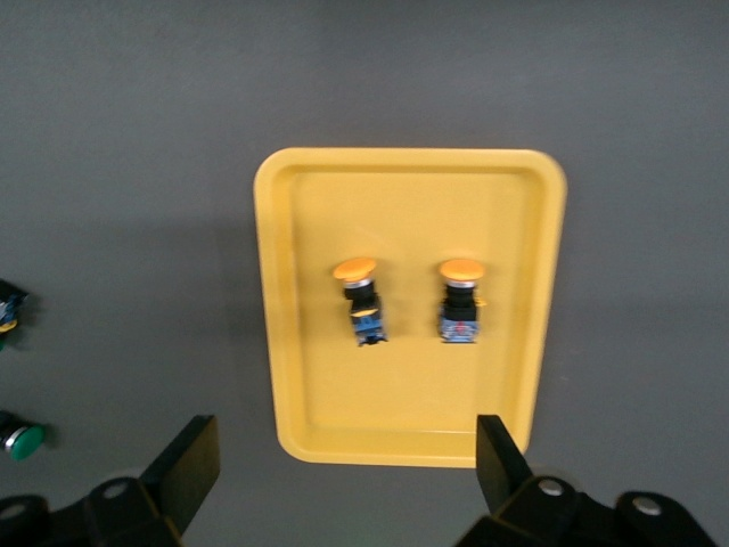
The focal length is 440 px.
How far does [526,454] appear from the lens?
503 mm

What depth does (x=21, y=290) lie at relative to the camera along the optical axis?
0.468 meters

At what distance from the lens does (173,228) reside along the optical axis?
436mm

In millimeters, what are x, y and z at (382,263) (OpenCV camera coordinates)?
(14, -11, 433)

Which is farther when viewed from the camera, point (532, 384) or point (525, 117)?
point (532, 384)

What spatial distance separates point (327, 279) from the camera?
442 millimetres

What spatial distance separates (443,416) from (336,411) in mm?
120

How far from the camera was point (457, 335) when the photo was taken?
420 mm

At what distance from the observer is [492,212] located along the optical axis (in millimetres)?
409

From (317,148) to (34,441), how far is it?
486mm

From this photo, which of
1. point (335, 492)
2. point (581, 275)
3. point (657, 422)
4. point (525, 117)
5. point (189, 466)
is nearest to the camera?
point (189, 466)

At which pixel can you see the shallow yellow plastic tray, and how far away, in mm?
[295,331], 456 mm

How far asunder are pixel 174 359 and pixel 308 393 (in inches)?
6.02

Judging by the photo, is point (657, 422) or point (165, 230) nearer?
point (165, 230)

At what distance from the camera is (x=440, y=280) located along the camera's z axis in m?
0.436

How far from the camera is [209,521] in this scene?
0.569 m

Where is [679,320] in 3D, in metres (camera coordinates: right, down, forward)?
(0.312, 0.046, 0.437)

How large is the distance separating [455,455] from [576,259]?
242 millimetres
